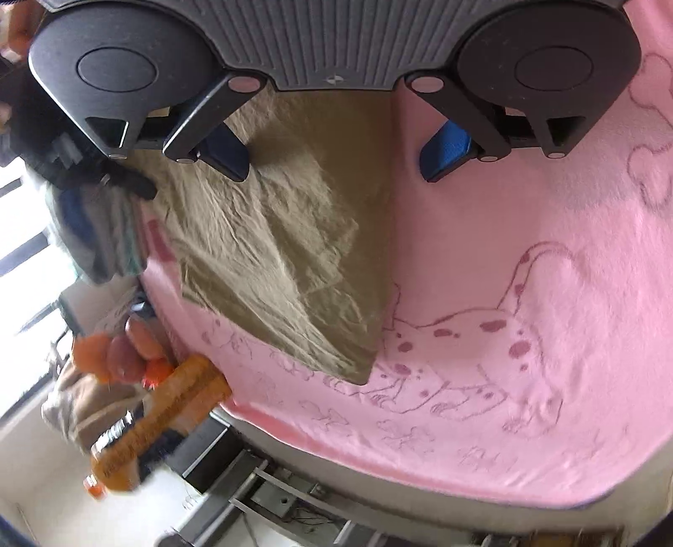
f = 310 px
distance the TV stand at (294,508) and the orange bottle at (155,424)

roughly 1977 millimeters

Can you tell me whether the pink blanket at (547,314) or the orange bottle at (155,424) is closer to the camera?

the pink blanket

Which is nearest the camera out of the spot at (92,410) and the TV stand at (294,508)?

the spot at (92,410)

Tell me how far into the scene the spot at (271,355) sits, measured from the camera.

roughly 298 millimeters

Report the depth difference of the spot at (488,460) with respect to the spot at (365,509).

roughly -1352 millimeters

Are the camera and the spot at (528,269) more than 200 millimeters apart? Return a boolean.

false

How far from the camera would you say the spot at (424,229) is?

roughly 158 millimeters

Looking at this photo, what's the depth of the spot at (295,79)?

roughly 60 millimeters

